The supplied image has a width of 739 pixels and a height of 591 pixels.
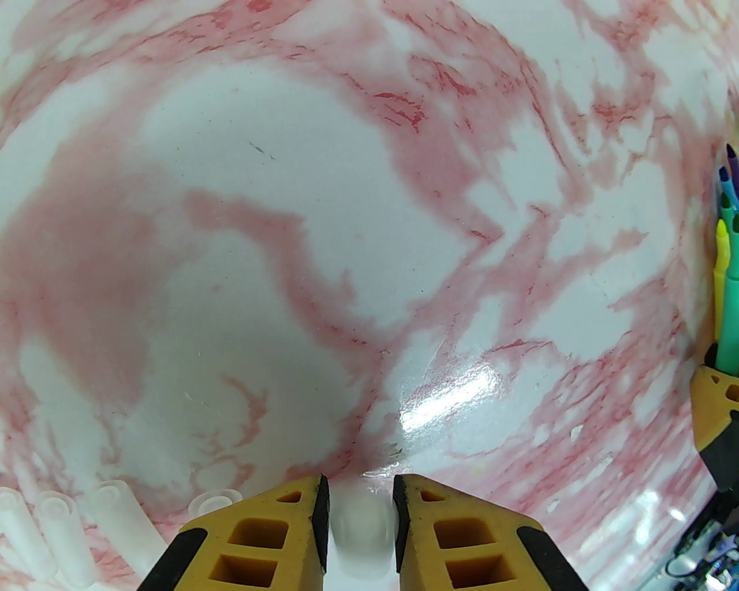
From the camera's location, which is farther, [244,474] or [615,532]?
[615,532]

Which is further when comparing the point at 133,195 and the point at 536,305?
the point at 536,305

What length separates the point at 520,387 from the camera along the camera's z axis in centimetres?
10.6

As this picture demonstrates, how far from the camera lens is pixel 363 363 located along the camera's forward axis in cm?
9.2

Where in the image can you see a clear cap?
(360, 537)

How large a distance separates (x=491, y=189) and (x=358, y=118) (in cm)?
3.7

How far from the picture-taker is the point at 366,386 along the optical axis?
0.306ft

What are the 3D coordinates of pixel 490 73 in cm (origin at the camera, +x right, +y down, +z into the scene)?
(3.4, -5.9, 8.5)

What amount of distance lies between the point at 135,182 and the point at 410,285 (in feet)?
0.219

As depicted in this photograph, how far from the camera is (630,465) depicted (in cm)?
13.9

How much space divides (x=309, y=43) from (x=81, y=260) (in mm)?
71

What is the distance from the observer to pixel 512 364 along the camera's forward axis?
0.339ft

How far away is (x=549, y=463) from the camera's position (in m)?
0.118

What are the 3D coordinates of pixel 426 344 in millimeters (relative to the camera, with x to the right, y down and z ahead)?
(17, 11, 95)

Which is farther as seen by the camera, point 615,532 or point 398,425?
point 615,532

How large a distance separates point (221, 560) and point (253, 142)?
0.083 meters

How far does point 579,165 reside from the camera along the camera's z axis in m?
0.097

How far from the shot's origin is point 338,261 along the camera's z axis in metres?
0.085
